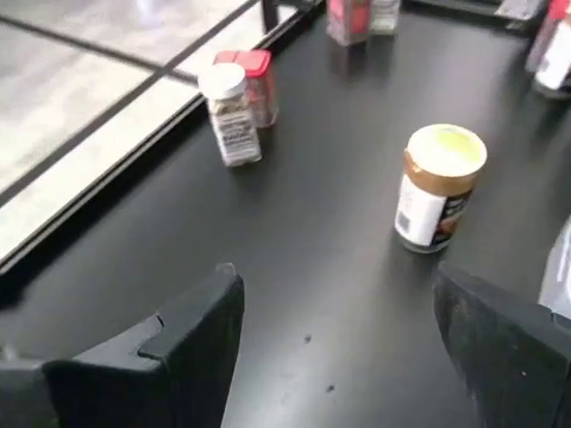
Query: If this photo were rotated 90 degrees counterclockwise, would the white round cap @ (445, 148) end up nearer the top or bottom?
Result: Top.
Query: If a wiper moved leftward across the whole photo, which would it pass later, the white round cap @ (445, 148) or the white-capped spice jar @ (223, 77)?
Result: The white-capped spice jar.
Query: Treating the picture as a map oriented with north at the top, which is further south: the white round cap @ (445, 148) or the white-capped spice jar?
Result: The white round cap.
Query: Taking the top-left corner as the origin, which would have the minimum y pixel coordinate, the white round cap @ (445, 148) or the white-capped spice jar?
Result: The white-capped spice jar.
